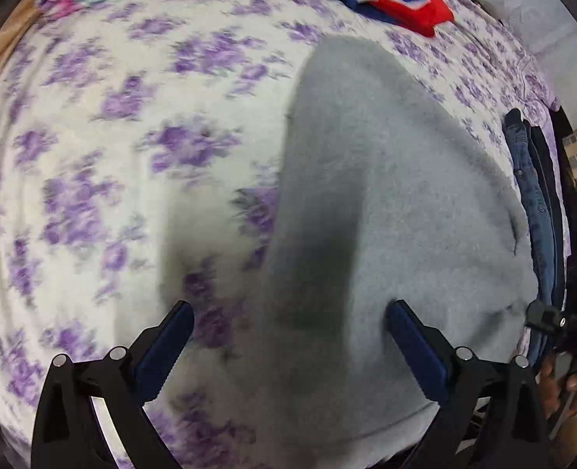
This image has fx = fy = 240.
Tell me the distance between the camera and the point at (413,235). Measure in inches. A rough figure will do. Leave out the unit.
Answer: 5
Camera distance of the grey pants near (370,215) (inches)? A rough figure will do. Leave out the unit.
Answer: 5
Which has the lower depth value, the point at (196,268) or the point at (283,112)?
Answer: point at (196,268)
Checking: how far is the point at (235,417) from my camera right now (inches)? A rough figure will do. Leave out the unit.
Answer: 4
I need the actual distance from the bedspread near (117,157) to the grey pants near (370,215), not the on-screen one. Measure in inches. A rough figure will do. Leave out the unit.
Answer: 6
Quick one: depth of the point at (141,130) (inches)? A rough figure will do. Leave out the unit.
Answer: 5
